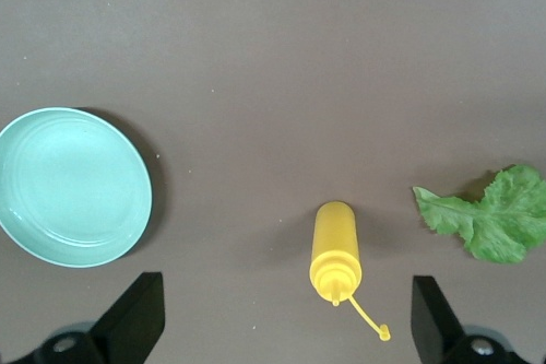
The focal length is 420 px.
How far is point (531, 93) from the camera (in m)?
0.480
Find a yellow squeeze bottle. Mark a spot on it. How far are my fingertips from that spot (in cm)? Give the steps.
Where the fingertips would meet: pixel (291, 284), depth ≈ 16.4 cm
Yellow squeeze bottle: pixel (335, 259), depth ≈ 37.5 cm
Ahead = object depth − fingertip depth = 37.5 − 16.4 = 21.1 cm
Right of the fingertips ≈ 2.5 cm
Down from the fingertips ≈ 5.5 cm
Straight-line distance = √(ahead² + right² + down²) = √(21.1² + 2.5² + 5.5²) = 21.9 cm
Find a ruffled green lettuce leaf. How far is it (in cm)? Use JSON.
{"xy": [493, 218], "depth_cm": 49.7}
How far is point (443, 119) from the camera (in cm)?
48.9
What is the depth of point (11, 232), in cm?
51.1
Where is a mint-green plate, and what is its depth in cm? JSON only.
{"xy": [68, 186], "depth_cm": 51.6}
